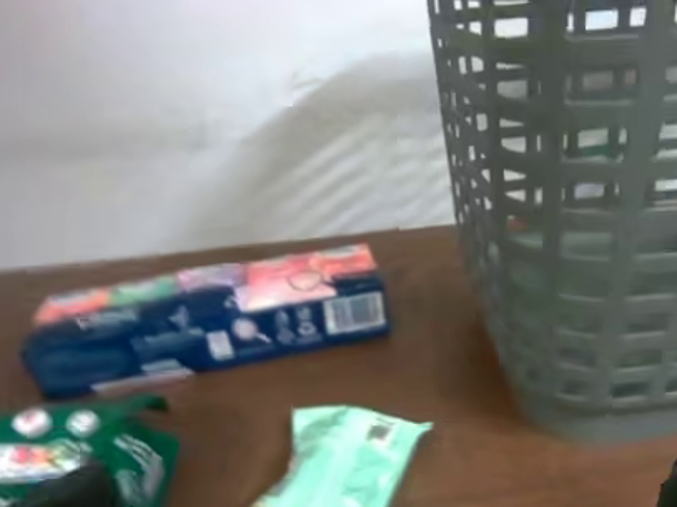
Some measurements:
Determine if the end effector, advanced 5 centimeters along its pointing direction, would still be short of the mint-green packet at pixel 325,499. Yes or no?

yes

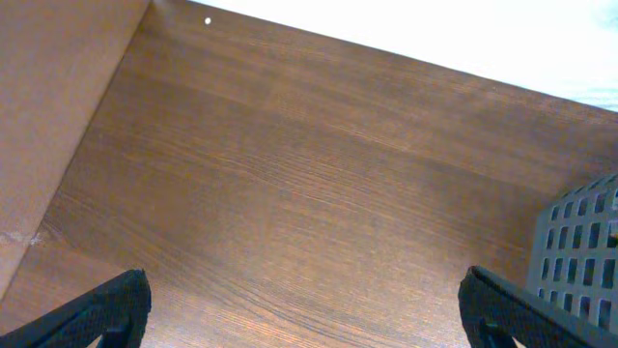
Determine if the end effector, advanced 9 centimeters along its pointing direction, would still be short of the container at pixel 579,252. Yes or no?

yes

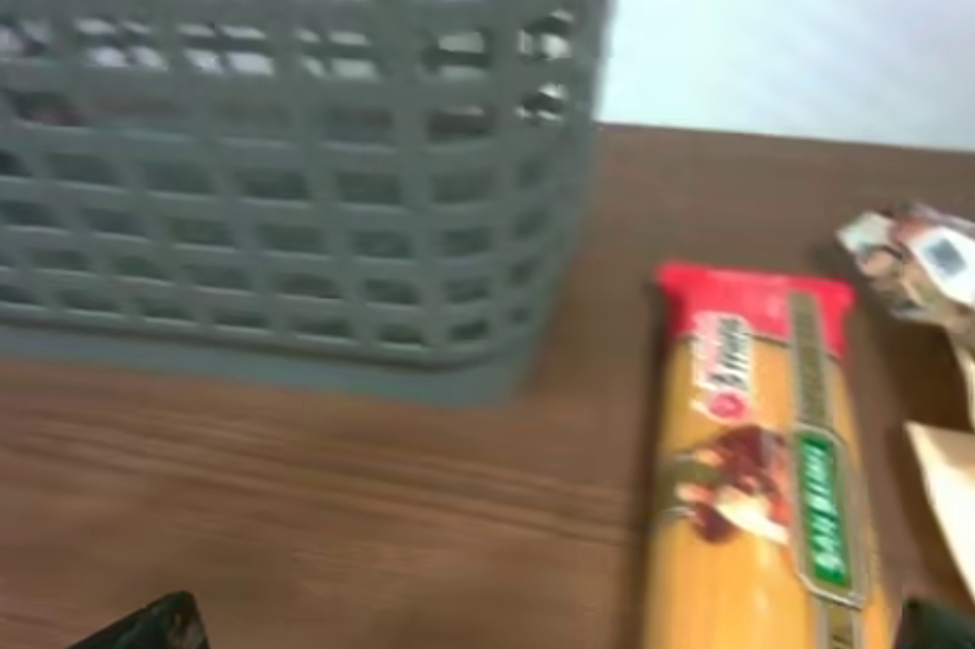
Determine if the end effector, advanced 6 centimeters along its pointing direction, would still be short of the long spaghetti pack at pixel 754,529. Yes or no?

yes

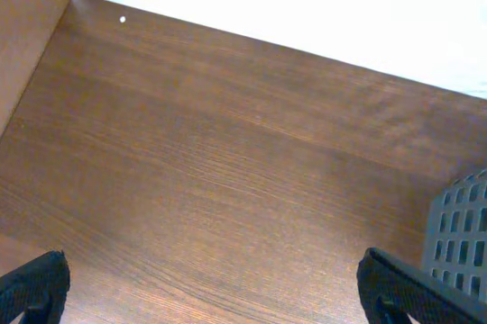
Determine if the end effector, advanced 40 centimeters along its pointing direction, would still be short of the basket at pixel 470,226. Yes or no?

no

